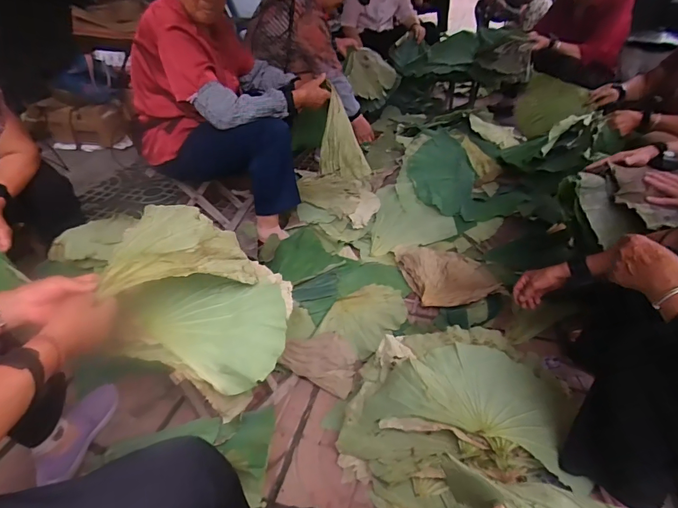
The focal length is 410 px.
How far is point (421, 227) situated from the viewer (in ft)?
4.772

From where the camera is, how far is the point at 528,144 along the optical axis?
1.397 metres

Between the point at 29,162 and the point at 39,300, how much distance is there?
1.823 feet

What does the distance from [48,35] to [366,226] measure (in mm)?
1985

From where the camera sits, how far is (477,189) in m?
1.504

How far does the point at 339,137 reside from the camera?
1321 mm

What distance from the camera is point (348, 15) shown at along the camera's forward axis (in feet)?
7.838

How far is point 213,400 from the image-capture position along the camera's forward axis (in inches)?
28.52

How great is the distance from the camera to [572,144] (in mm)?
1212

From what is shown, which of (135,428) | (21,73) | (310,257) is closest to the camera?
(135,428)

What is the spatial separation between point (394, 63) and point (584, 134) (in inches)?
49.70

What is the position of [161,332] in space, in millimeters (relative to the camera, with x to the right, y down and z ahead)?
(-312, 137, 711)

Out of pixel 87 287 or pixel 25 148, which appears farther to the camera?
pixel 25 148

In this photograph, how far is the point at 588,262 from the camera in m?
0.859

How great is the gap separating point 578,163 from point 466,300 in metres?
0.516

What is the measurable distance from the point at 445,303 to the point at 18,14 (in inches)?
93.96

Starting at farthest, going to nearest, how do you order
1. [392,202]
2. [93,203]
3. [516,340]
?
[93,203], [392,202], [516,340]

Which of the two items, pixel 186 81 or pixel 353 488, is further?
pixel 186 81

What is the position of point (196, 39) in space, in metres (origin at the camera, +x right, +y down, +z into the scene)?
(-0.397, -0.597, 1.127)

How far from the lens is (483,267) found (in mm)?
1298

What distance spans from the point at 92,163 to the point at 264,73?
118.6 centimetres

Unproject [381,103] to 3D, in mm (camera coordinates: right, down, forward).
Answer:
(219, -769, 2074)
